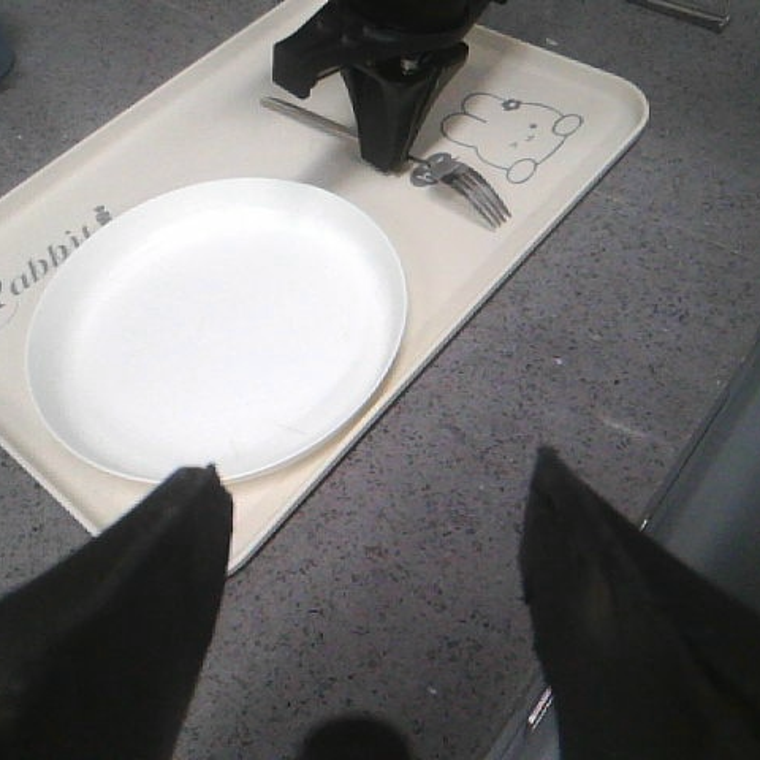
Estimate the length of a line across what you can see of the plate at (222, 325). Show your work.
Real size ≈ 18.1 cm
Edges: (30, 330), (402, 330)
Size in pixels = 402 - 30 = 372 px
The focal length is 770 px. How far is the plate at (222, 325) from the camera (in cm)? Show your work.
Distance = focal length × real size / size in pixels = 770 × 18.1 / 372 = 37.5 cm
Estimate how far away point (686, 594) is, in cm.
8.2
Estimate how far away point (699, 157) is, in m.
0.432
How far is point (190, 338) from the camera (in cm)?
38.7
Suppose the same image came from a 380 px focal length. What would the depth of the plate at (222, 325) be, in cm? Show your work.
Distance = focal length × real size / size in pixels = 380 × 18.1 / 372 = 18.5 cm
